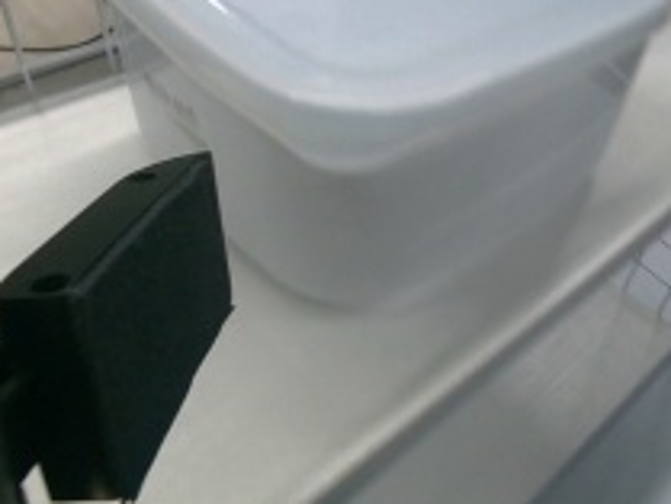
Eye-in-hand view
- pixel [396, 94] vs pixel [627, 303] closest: pixel [396, 94]
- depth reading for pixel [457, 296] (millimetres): 173
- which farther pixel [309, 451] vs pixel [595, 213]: pixel [595, 213]
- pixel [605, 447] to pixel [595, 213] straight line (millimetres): 216
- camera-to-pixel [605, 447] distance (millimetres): 362
